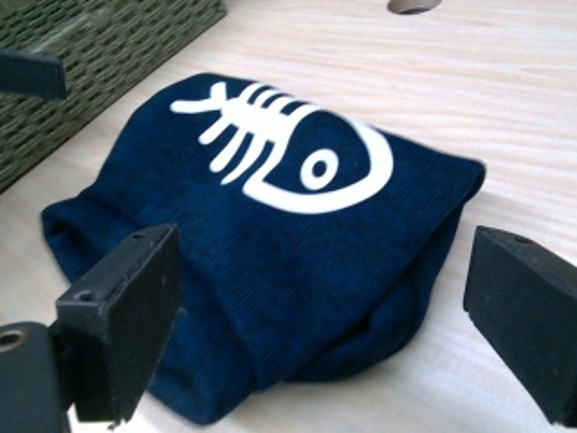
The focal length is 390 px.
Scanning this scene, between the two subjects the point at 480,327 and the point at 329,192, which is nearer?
the point at 480,327

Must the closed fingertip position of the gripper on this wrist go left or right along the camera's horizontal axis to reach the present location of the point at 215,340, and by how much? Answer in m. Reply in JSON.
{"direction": "left", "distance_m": 0.037}

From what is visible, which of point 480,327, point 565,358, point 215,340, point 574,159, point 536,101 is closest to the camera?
point 565,358

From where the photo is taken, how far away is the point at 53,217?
8.56 inches

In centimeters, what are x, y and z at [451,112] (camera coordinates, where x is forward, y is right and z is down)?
(26.4, 11.0, -7.0)

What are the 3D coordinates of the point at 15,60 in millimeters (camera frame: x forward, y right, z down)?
(212, -150, -86)

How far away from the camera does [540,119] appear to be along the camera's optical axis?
0.792ft

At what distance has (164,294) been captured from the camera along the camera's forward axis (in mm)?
85

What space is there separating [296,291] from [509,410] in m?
0.095

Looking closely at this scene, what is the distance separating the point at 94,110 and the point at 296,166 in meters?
0.268

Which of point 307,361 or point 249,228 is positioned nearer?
point 307,361

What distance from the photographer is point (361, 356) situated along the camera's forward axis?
6.26 inches

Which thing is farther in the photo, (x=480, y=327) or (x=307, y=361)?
(x=307, y=361)

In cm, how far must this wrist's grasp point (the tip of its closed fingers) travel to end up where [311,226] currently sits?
7.2

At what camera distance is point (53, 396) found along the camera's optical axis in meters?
0.049

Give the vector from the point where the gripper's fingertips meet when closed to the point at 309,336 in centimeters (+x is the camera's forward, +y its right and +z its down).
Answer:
(4.6, 0.1, 4.2)

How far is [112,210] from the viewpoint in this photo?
0.736 ft

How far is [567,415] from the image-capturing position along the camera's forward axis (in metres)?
0.068

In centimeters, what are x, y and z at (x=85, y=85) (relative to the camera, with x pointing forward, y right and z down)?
(35.8, -18.8, -12.1)

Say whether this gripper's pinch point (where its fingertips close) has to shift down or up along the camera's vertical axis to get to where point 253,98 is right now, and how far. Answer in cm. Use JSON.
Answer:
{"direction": "up", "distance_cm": 8.0}

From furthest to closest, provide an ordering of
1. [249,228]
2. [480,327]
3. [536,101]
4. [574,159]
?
[536,101], [574,159], [249,228], [480,327]

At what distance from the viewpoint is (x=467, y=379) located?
0.163m

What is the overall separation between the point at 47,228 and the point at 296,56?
0.825ft

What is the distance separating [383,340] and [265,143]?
0.393ft

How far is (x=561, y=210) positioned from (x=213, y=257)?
17.6 centimetres

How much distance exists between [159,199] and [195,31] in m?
0.283

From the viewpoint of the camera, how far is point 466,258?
197mm
